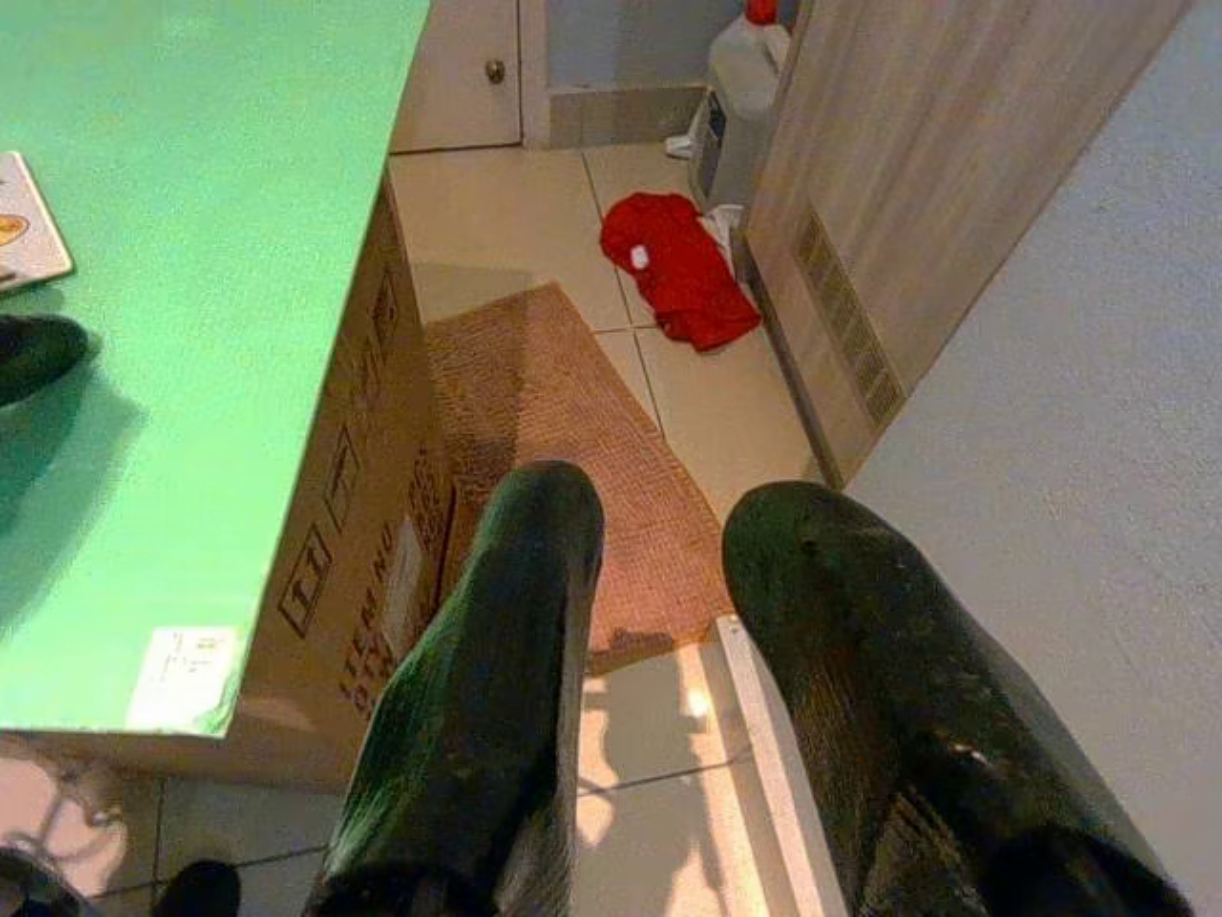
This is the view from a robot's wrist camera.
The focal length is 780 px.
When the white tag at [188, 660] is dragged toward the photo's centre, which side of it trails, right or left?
Left
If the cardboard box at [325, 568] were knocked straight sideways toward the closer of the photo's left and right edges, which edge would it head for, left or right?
Left
